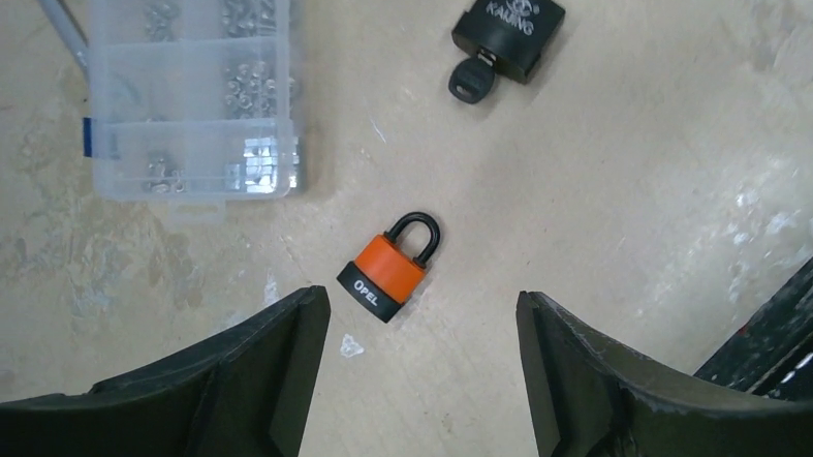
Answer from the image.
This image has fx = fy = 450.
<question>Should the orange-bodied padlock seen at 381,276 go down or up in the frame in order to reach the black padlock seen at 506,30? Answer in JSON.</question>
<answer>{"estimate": "up"}</answer>
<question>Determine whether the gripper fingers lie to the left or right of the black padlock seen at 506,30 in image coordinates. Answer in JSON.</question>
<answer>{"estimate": "left"}</answer>
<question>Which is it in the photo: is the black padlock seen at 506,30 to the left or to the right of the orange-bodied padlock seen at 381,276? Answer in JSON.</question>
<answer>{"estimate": "right"}</answer>
